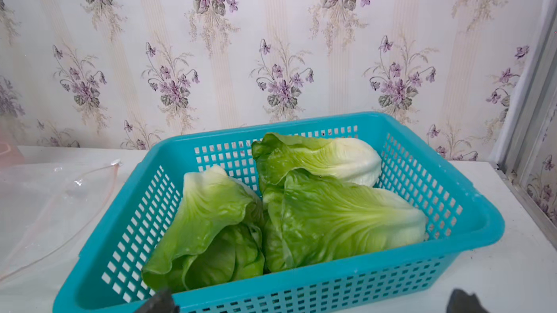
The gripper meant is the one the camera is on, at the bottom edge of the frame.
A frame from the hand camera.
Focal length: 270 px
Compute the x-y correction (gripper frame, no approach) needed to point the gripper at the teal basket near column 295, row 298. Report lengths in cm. It's 1.2 cm to the left and 12.5 cm down.
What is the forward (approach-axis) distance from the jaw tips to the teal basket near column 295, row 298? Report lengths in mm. Close to 94 mm.
